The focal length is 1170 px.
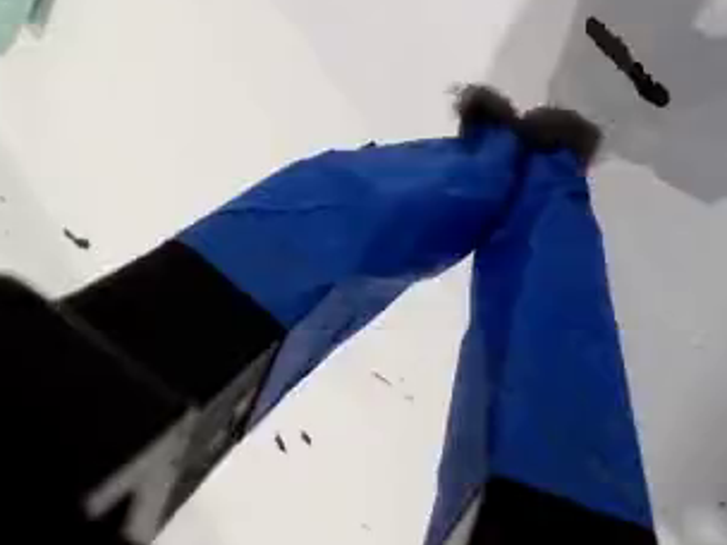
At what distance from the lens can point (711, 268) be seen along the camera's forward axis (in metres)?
0.147

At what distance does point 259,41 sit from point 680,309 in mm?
89

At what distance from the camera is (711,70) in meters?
0.139

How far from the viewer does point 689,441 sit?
0.158m

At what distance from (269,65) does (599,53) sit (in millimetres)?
70

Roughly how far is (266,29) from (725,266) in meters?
0.092

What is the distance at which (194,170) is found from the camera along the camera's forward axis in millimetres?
230

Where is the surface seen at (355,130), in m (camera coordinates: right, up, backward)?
(-0.001, 0.023, -0.190)

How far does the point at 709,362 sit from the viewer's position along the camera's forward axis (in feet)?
0.498

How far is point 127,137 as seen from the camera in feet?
0.799

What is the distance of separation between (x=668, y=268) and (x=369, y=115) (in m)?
0.058

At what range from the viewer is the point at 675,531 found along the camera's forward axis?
16.5cm

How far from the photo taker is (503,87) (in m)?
0.165

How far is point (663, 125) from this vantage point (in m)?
0.146

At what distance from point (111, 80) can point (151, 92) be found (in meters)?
0.014

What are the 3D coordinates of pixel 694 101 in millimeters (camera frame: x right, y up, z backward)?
(41, 21, -142)

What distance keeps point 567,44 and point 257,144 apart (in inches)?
2.88

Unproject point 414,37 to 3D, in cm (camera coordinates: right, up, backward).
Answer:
(0.8, 3.5, -17.4)
